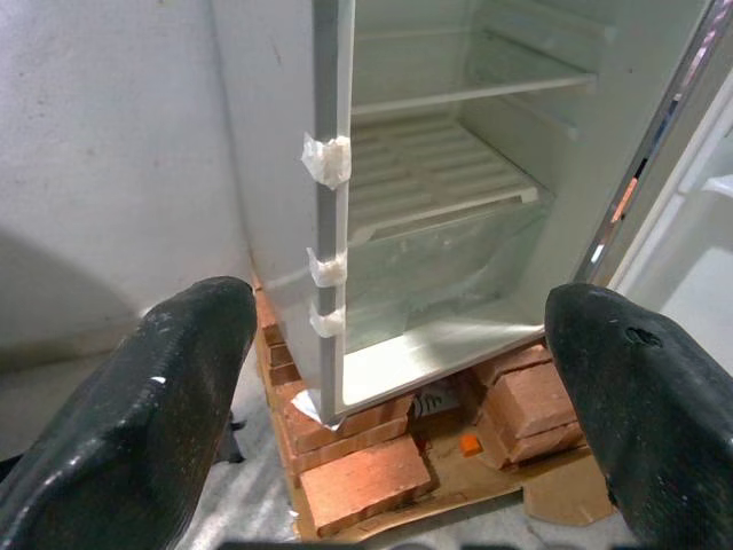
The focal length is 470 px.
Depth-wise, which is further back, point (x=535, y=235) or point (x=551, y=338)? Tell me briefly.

Of point (x=535, y=235) and point (x=551, y=338), the one farther from the camera is point (x=535, y=235).

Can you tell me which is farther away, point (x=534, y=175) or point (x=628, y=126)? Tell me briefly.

Checking point (x=534, y=175) against point (x=628, y=126), the farther from the camera turns out to be point (x=534, y=175).

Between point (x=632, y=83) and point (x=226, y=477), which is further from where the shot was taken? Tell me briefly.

Given point (x=226, y=477) and point (x=632, y=83), the farther one from the lens is point (x=226, y=477).

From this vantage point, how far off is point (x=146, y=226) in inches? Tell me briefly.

In camera coordinates, point (x=146, y=226) has a depth of 32.8 in.

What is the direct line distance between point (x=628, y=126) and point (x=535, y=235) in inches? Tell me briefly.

A string stretched from point (x=628, y=126) to point (x=535, y=235) would measure 8.6 in.

